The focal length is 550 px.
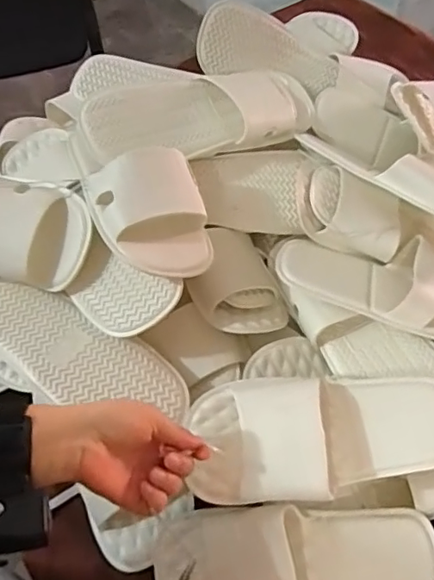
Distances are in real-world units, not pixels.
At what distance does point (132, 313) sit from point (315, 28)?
55.9 centimetres

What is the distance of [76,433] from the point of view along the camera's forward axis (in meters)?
0.441

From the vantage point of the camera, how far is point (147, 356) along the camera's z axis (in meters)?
0.595

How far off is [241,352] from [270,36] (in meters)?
0.432

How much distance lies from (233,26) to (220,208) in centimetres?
26.1

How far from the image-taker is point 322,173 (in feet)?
2.119

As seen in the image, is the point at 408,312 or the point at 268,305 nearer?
the point at 408,312

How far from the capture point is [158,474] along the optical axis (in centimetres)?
47.1

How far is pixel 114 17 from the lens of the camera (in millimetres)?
2225

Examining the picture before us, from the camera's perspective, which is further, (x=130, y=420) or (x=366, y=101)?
(x=366, y=101)

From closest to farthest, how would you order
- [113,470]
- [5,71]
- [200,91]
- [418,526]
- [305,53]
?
1. [113,470]
2. [418,526]
3. [200,91]
4. [305,53]
5. [5,71]

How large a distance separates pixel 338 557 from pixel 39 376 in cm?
34.4

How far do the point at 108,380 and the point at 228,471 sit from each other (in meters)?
0.149

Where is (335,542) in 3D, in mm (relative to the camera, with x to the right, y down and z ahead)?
(117, 244, 571)

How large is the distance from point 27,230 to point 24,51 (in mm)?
1145

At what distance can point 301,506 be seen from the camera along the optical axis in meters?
0.577

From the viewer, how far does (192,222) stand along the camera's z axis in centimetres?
59.0

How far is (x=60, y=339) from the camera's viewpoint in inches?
23.50

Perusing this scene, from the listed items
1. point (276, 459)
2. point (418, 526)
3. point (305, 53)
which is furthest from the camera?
point (305, 53)

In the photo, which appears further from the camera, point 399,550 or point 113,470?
point 399,550

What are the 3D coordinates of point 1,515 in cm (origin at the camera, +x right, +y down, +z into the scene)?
(-14.7, 15.2, 40.2)

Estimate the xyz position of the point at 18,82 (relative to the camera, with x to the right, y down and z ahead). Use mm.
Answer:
(-730, -766, 1952)

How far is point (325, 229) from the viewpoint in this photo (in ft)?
2.043
